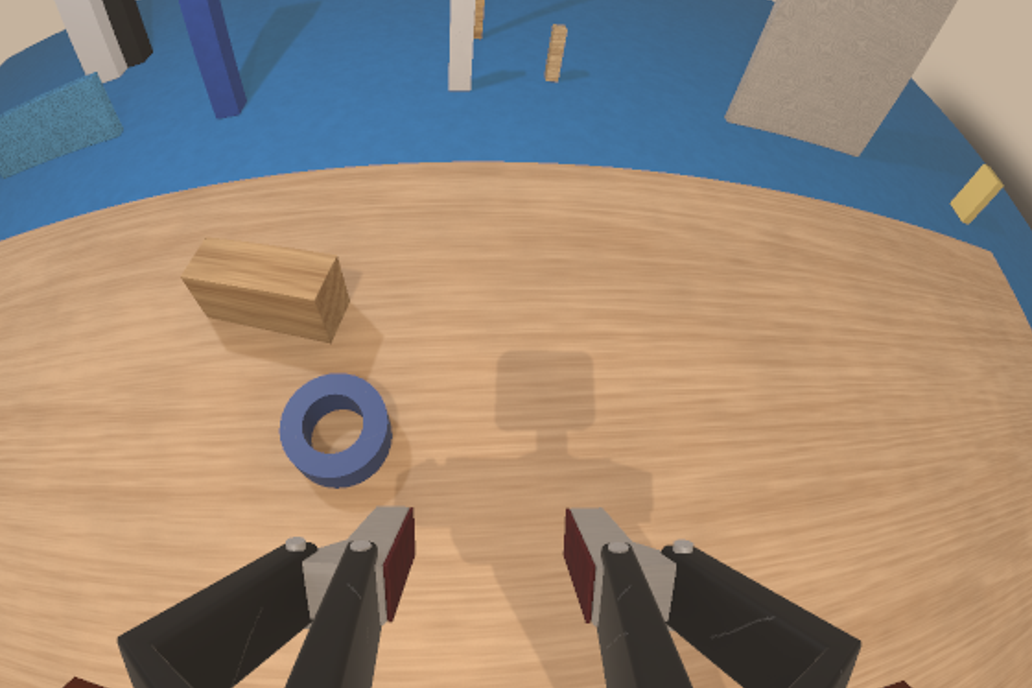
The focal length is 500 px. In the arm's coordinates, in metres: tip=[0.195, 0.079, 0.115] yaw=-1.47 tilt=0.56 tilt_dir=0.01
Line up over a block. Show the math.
Block: at (269, 286)
Spot straight below the gripper: (477, 571)
Gap right in the picture: about -0.115 m
Gap up in the picture: about 0.134 m
Picture right, in the arm's axes = (cos(yaw), sin(yaw)) = (cos(-1.47), sin(-1.47)) = (0.101, -0.995)
Picture up, in the arm's axes = (-sin(yaw), cos(yaw)) = (0.995, 0.101)
Move = gap right * picture right + gap up * picture up = -0.115 * (0.101, -0.995) + 0.134 * (0.995, 0.101) = (0.122, 0.128) m
New position = tip + move = (0.195, 0.079) + (0.122, 0.128) = (0.317, 0.207) m
Distance to move = sqrt(0.122^2 + 0.128^2) = 0.177 m
Lined up already (within 0.02 m)? 0.177 >= 0.02, so no
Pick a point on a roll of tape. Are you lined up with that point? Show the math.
Roll of tape: at (323, 404)
Spot straight below the gripper: (477, 571)
Gap right in the picture: about -0.083 m
Gap up in the picture: about 0.081 m
Picture right, in the arm's axes = (cos(yaw), sin(yaw)) = (cos(-1.47), sin(-1.47)) = (0.101, -0.995)
Picture up, in the arm's axes = (-sin(yaw), cos(yaw)) = (0.995, 0.101)
Move = gap right * picture right + gap up * picture up = -0.083 * (0.101, -0.995) + 0.081 * (0.995, 0.101) = (0.072, 0.091) m
New position = tip + move = (0.195, 0.079) + (0.072, 0.091) = (0.267, 0.170) m
Distance to move = sqrt(0.072^2 + 0.091^2) = 0.116 m
Lined up (within 0.02 m)? 0.116 >= 0.02, so no
